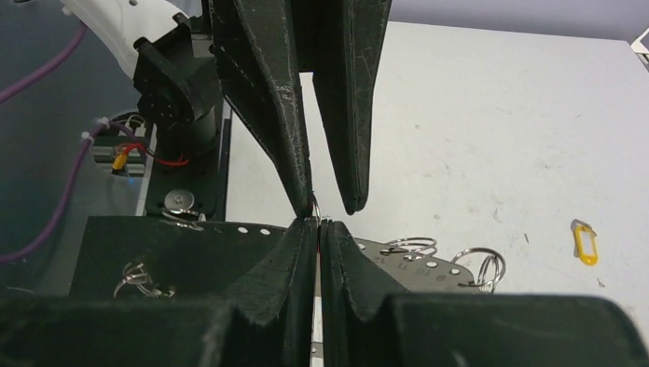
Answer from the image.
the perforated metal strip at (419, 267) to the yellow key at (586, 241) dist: 0.221 m
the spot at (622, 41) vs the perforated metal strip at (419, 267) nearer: The perforated metal strip at (419, 267)
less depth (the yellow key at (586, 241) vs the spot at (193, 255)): The spot at (193, 255)
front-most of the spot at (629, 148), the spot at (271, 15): The spot at (271, 15)
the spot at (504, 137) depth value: 0.556 m
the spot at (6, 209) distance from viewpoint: 0.399 m
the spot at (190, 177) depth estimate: 0.441 m
